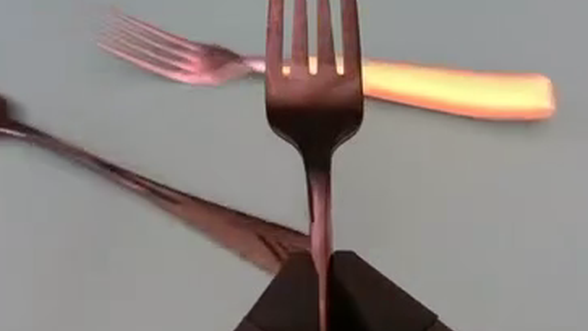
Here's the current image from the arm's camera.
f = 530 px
The spot at pixel column 504, row 317 appears at a camera distance of 190 millimetres.
The distance from the camera to the spot at pixel column 98, row 166 comes out to 208 millimetres.
The distance separating the spot at pixel column 98, row 166 and the spot at pixel column 28, row 18 is roughly 97 millimetres.
The spot at pixel column 232, row 190 appears at a camera distance of 209 millimetres.
The depth of the spot at pixel column 28, row 18 is 250 millimetres.
The distance between the lens and the spot at pixel column 161, row 213 is 202 millimetres.
